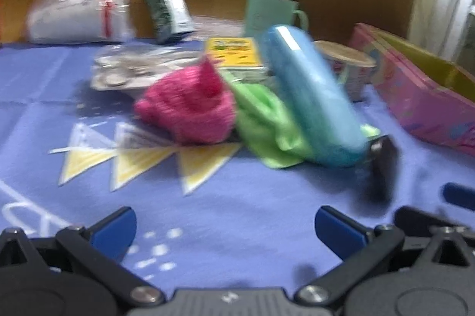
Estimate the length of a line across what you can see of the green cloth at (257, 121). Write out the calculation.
True span ≈ 4.5 cm
Opposite edges: (238, 133), (285, 105)
Span in the image = √((285 - 238)² + (133 - 105)²) = 55 px
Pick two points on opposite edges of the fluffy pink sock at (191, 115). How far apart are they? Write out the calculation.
True span ≈ 6.0 cm
Opposite edges: (166, 75), (209, 144)
Span in the image = √((209 - 166)² + (144 - 75)²) = 81 px
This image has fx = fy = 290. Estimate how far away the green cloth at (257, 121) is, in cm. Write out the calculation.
Distance from the camera = focal length × true span / span in the image = 290 × 4.5 / 55 = 23.7 cm
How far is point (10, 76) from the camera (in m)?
0.26
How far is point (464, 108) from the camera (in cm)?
25.9
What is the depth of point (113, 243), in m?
0.11
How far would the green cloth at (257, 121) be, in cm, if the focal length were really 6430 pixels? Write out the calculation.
Distance from the camera = focal length × true span / span in the image = 6430 × 4.5 / 55 = 526.1 cm
